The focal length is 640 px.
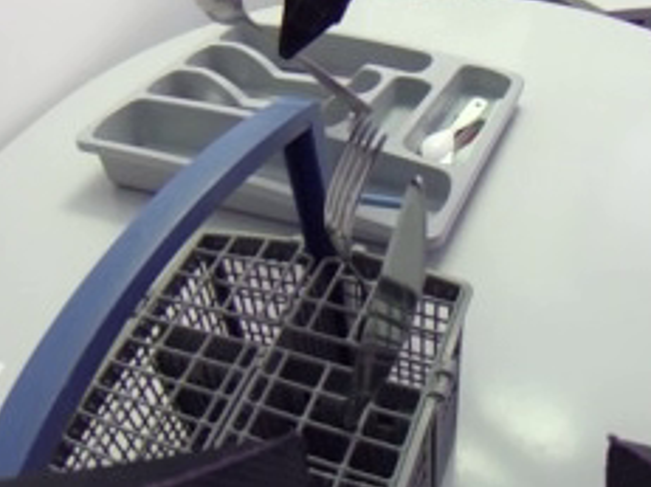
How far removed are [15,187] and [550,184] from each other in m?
0.545

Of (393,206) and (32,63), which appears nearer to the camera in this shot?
(393,206)

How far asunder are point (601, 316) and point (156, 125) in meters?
0.456

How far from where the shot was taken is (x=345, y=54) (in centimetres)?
70.1

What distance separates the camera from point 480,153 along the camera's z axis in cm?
52.6

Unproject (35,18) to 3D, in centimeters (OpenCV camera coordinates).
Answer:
(-38.4, -28.3, 72.3)

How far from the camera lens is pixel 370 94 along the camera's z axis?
595 mm

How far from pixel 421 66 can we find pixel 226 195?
50.9cm

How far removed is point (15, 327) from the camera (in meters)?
0.474

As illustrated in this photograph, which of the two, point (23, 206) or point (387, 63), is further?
point (387, 63)

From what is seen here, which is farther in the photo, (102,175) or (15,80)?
(15,80)

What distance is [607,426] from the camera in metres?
0.347

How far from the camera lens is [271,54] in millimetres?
751

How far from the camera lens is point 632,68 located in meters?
0.706

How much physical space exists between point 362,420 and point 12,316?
0.371 metres

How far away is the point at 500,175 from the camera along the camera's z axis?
0.550m

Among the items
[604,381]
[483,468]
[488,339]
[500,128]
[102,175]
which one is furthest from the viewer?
[102,175]

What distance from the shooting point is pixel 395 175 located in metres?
0.527

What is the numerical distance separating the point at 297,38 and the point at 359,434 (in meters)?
0.328

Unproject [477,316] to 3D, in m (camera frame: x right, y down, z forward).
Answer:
(0.104, 0.050, 0.428)

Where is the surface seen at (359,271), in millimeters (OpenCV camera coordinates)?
(16, 13, 300)

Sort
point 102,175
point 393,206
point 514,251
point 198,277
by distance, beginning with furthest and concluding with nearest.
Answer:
point 102,175 → point 393,206 → point 514,251 → point 198,277

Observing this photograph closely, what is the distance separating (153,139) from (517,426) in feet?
1.507
